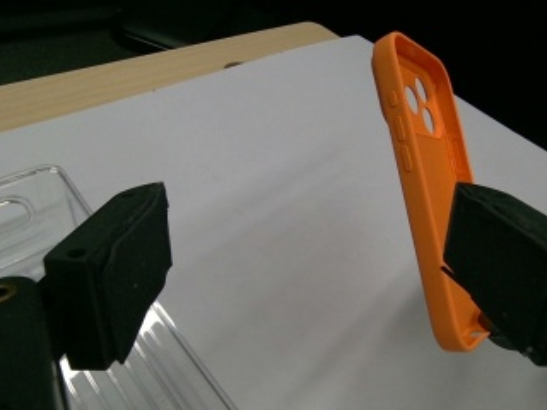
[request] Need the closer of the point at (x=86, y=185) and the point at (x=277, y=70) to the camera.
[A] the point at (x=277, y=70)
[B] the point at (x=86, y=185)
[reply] [B] the point at (x=86, y=185)
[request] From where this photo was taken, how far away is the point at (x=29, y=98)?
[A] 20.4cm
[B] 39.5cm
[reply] [B] 39.5cm
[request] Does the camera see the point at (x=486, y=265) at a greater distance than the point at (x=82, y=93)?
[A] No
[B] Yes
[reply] [A] No
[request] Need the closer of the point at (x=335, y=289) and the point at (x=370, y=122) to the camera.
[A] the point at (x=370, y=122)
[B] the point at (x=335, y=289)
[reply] [B] the point at (x=335, y=289)
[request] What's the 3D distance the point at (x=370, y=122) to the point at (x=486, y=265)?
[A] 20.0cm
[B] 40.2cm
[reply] [B] 40.2cm
